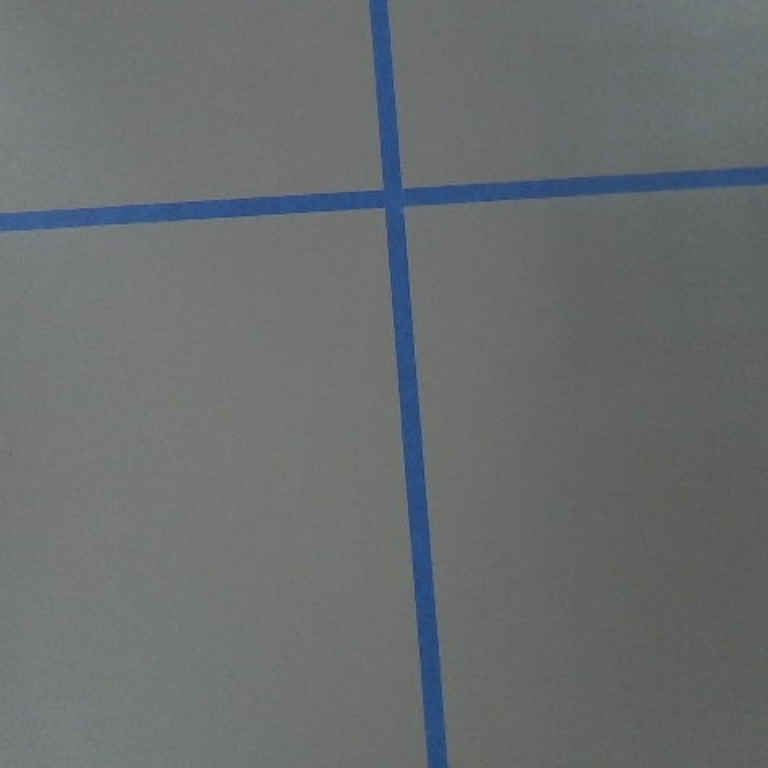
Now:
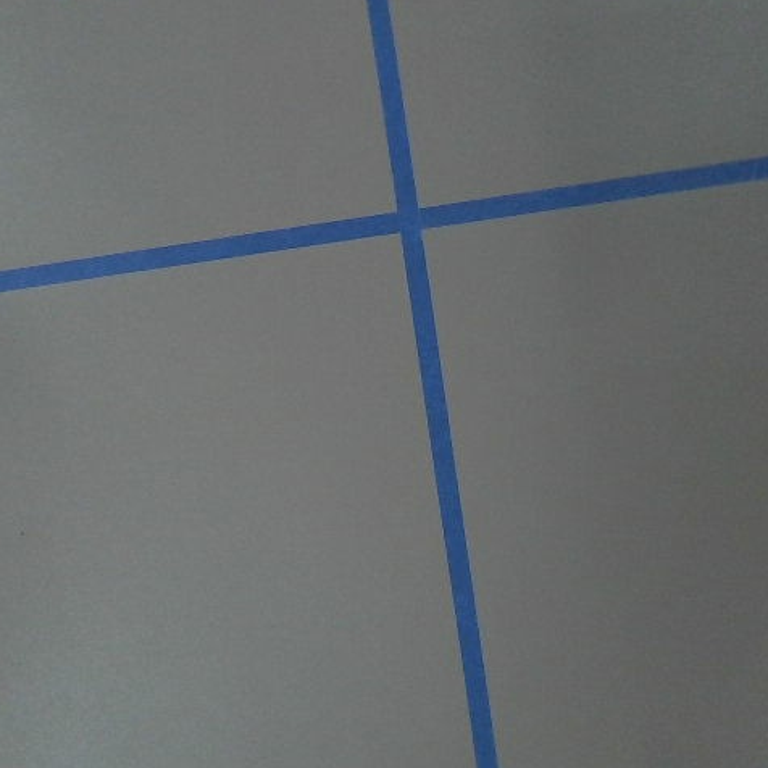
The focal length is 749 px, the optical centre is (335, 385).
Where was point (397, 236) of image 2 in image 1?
[382, 211]
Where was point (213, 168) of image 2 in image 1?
[222, 139]
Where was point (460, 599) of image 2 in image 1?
[416, 548]
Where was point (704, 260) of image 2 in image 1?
[652, 254]
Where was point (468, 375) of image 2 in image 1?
[437, 339]
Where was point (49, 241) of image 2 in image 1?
[65, 189]
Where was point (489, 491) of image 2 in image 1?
[449, 447]
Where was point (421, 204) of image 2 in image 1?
[405, 184]
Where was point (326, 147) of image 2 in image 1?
[324, 129]
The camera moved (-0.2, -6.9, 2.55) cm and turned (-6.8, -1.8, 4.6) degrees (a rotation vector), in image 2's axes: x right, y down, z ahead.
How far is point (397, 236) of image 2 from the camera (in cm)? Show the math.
In image 1: (382, 211)
Lens distortion: small
Without the rotation = (382, 211) rotated by (6.8, 1.8, -4.6) degrees = (389, 109)
Disparity in y = 109 - 236 = -127 px
Pixels from centre = 109 - 385 = -276 px
Depth = (focal length × move down - pixels from centre × move ahead) / disparity = (749 × (-6.9) - (-276) × 2.55) / (-127) = (-5168.1 - (-703.8)) / (-127) = -4464.3 / (-127) = 35.2 cm
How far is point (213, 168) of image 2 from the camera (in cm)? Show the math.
In image 1: (222, 139)
Lens distortion: small
Without the rotation = (222, 139) rotated by (6.8, 1.8, -4.6) degrees = (217, 47)
Disparity in y = 47 - 168 = -121 px
Pixels from centre = 47 - 385 = -338 px
Depth = (focal length × move down - pixels from centre × move ahead) / disparity = (749 × (-6.9) - (-338) × 2.55) / (-121) = (-5168.1 - (-861.9)) / (-121) = -4306.2 / (-121) = 35.6 cm
